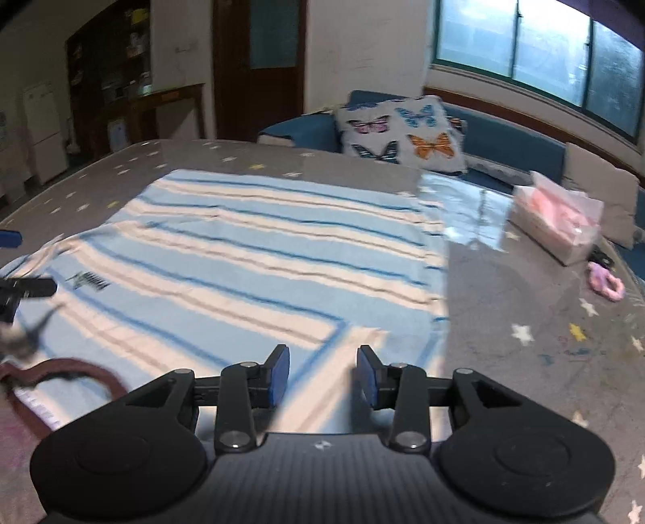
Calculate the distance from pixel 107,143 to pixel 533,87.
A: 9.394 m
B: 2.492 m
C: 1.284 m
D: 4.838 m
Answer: D
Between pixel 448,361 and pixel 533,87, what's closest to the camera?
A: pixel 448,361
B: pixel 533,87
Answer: A
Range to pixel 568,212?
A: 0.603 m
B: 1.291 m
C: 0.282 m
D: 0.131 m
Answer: C
